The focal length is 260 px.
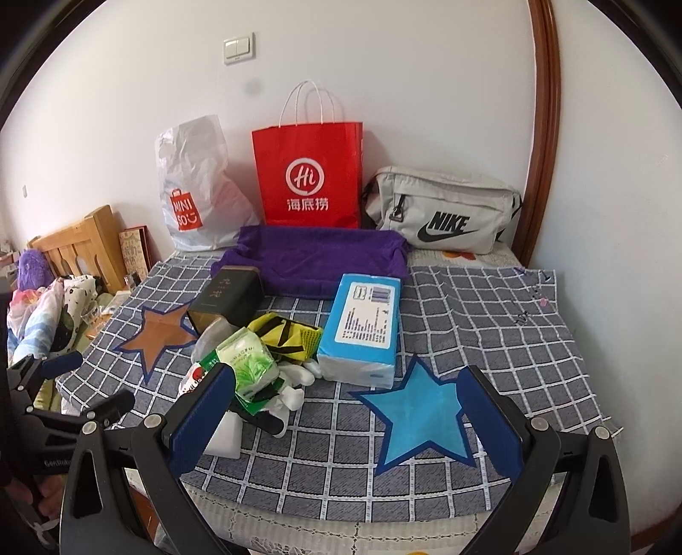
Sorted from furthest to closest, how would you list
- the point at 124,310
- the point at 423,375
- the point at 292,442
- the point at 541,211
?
the point at 541,211 → the point at 124,310 → the point at 423,375 → the point at 292,442

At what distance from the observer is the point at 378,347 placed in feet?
0.957

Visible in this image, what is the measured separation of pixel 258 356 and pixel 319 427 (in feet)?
0.343

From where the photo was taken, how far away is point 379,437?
256 millimetres

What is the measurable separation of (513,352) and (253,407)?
367 mm

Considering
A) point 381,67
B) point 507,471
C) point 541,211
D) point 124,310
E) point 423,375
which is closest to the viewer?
point 507,471

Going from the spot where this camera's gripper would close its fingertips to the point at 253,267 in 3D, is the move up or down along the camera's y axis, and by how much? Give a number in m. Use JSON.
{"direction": "up", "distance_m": 0.074}

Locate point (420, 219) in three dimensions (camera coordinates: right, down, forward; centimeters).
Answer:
(16.0, -15.4, 53.8)

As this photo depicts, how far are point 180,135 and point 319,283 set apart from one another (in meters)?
0.424

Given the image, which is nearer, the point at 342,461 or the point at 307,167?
the point at 342,461

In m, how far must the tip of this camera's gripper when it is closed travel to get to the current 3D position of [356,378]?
0.187

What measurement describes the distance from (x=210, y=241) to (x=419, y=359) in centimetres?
52.1

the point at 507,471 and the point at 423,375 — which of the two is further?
the point at 423,375

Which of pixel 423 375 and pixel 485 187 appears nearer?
pixel 423 375

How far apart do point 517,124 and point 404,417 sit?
2.430 feet

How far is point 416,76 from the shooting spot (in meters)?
0.461

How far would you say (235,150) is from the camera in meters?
0.595

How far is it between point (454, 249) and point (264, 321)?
17.38 inches

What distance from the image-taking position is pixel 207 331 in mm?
334

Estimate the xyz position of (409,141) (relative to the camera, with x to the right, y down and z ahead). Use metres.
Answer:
(0.157, -0.371, 0.567)

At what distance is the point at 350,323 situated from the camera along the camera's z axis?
0.320 meters

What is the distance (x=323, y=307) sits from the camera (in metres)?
0.429

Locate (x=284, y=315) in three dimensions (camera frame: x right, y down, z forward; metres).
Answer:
(-0.100, 0.039, 0.414)

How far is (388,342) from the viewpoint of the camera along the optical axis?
0.297 m

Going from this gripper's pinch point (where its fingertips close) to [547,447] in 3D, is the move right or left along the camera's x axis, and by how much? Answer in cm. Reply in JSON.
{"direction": "right", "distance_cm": 5.7}

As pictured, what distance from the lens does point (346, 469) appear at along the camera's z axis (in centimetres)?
22.8

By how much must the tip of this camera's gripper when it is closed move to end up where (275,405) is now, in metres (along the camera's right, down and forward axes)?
(-0.078, 0.088, 0.129)
